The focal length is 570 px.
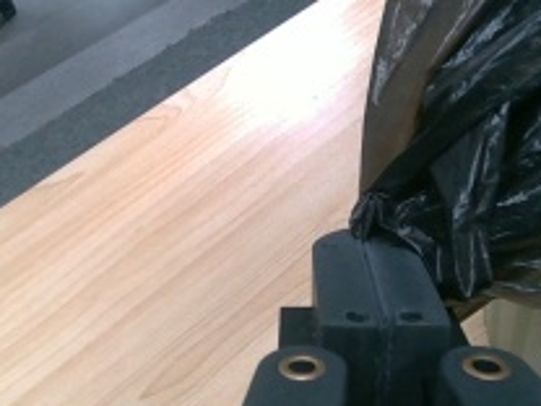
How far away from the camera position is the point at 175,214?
0.35 meters

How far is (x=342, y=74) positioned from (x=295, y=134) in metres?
0.07

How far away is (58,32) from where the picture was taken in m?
1.70

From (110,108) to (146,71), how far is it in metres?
0.14

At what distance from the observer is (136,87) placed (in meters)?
1.46

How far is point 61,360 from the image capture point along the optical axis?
0.978ft

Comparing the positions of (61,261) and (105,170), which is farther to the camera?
(105,170)

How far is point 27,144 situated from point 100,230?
3.799 feet

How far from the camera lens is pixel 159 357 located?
0.29m

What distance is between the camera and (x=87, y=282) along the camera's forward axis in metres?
0.33

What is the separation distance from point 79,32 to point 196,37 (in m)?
0.37

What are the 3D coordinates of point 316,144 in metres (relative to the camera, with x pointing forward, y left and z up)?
(0.368, -0.030, 0.037)

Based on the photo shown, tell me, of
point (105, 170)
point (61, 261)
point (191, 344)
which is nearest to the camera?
point (191, 344)

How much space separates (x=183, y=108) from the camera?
16.43 inches

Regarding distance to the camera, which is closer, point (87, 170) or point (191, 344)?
point (191, 344)

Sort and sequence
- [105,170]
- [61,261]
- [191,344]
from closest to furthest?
[191,344], [61,261], [105,170]

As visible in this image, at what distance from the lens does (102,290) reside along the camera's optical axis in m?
0.32

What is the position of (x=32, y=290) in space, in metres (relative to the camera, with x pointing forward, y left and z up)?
(0.332, 0.138, -0.051)

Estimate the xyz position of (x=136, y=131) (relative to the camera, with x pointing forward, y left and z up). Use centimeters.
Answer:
(40.9, 9.4, 5.0)

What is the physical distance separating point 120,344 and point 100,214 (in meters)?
0.10

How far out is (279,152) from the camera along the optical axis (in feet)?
1.21

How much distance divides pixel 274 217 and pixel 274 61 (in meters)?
0.15

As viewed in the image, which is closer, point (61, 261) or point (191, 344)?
point (191, 344)
